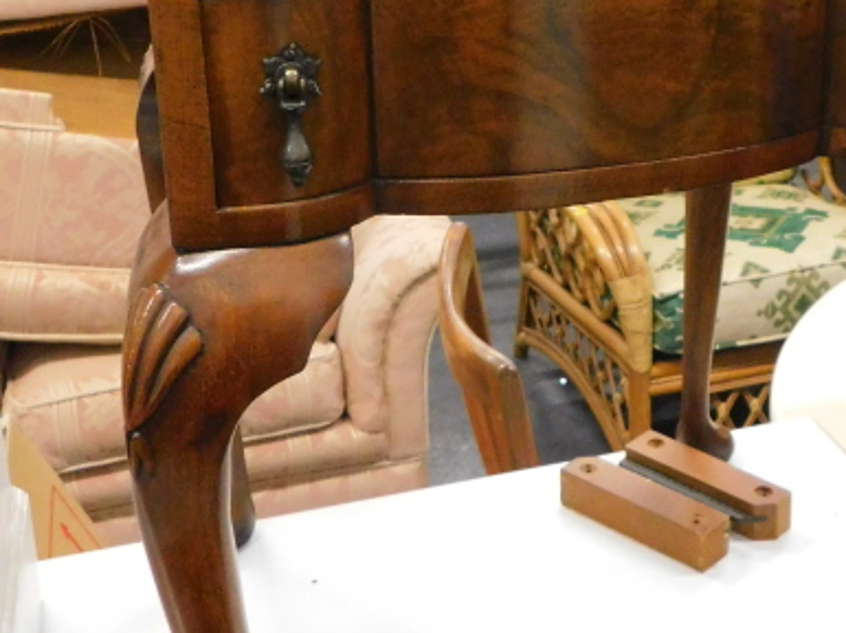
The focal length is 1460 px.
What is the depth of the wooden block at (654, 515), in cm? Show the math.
Edge pixels: (561, 471), (727, 550)
True size ≈ 13.4 cm
Size in the image = √((727 - 561)² + (550 - 471)²) = 184 px
Depth = focal length · true size / size in the image = 1460 · 13.4 / 184 = 106.3 cm
